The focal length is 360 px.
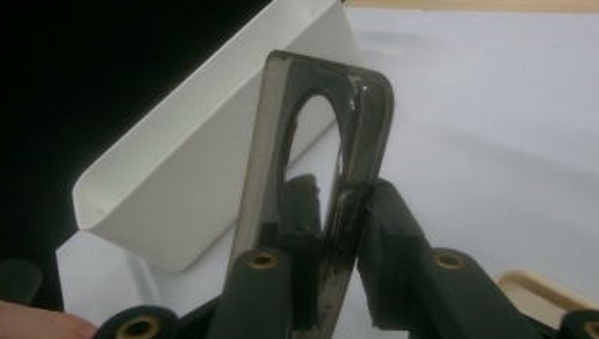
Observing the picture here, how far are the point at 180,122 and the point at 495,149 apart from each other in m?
0.276

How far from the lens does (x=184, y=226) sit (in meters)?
0.290

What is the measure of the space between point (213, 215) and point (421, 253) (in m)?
0.251

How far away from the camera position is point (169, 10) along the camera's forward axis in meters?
0.642

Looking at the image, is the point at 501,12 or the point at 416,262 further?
the point at 501,12

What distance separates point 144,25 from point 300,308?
26.52 inches

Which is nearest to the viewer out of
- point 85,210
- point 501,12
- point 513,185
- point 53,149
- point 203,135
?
point 513,185

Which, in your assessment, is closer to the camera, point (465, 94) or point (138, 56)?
point (465, 94)

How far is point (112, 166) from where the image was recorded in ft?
1.087

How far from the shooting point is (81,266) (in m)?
0.401

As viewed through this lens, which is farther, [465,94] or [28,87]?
[28,87]

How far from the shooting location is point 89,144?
0.626m

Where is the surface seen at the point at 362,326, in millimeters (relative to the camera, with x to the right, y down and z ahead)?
(38, 94, 209)

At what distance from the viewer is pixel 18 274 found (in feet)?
0.606

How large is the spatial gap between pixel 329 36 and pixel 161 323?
0.275m

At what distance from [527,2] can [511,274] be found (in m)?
0.300

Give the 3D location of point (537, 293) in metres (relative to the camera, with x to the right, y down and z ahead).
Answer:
(0.118, 0.062, 0.172)

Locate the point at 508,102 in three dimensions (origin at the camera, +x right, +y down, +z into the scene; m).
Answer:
(0.153, -0.049, 0.260)

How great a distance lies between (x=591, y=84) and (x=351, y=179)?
0.804 feet

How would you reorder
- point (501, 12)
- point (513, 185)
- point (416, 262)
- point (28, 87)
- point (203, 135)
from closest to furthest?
point (416, 262), point (513, 185), point (203, 135), point (501, 12), point (28, 87)

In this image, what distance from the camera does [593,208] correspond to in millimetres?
188

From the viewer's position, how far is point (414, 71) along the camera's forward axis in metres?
0.334

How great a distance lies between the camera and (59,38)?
56.3 centimetres
